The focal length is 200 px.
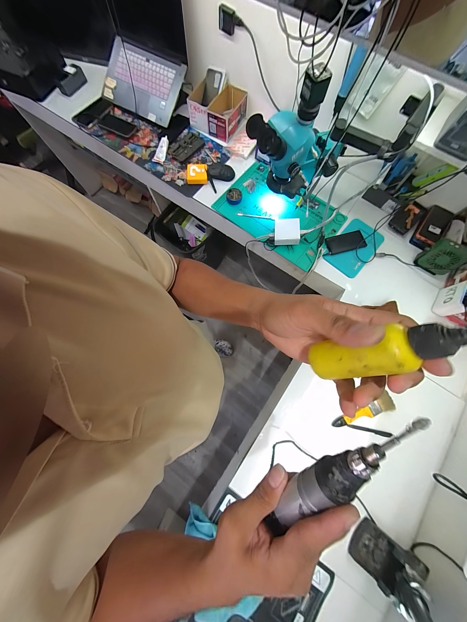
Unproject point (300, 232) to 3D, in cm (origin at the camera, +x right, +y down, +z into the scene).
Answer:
(23.9, -28.1, 71.5)

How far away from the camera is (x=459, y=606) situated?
0.398m

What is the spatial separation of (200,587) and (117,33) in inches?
56.39

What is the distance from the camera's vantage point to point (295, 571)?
0.525 ft

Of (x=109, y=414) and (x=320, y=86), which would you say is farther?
(x=320, y=86)

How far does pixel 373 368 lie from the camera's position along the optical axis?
0.147 metres

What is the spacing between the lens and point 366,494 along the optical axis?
23.36 inches

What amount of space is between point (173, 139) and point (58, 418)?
3.404 ft

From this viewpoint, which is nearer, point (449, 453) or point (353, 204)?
point (449, 453)

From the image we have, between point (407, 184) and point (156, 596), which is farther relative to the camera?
point (407, 184)

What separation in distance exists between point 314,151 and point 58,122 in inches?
41.36

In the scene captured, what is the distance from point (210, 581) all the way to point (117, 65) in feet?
4.581

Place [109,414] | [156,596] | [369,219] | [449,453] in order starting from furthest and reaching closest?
[369,219], [449,453], [156,596], [109,414]

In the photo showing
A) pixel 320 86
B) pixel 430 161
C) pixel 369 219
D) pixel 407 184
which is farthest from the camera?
pixel 369 219

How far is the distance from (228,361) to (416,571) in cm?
106.3

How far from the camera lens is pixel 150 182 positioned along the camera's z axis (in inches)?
33.37

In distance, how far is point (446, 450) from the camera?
1.855ft

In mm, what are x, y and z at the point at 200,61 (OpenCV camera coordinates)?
(-126, -957, 769)

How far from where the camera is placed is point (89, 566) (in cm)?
18.9

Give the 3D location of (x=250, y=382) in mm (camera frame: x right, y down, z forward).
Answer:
(111, 480, 1340)

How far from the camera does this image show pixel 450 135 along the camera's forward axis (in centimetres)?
45.7

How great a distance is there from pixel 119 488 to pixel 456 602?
2.399 feet

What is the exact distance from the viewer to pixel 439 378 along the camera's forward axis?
62.8cm
